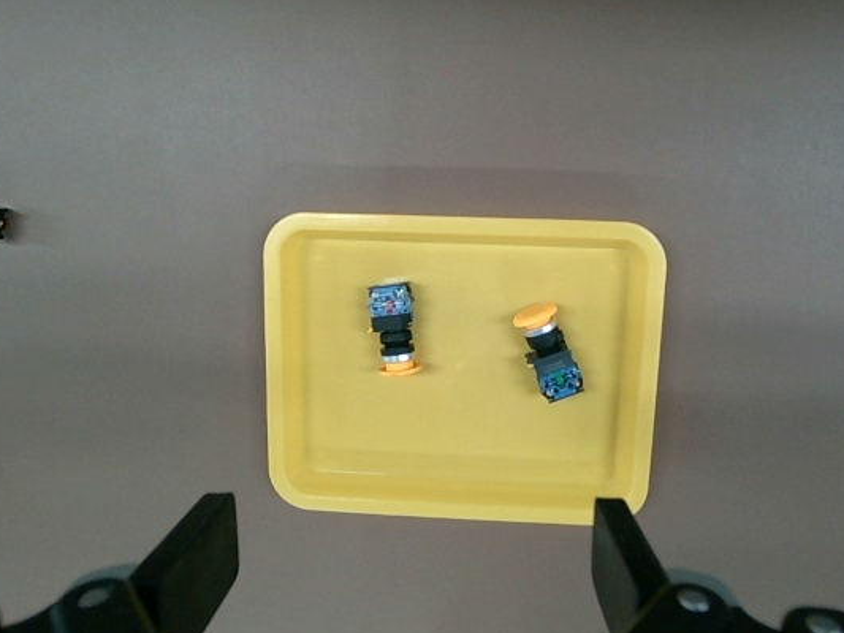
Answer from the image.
**How far does the hand have to reach forward to get level with the yellow tray at x=460, y=439 (millimeters)? Leave out the unit.**
382

**Where is the yellow tray at x=460, y=439 left-right relative to the gripper fingers, and how far (millimeters)? Leave out the unit. Count right as positive.**
13

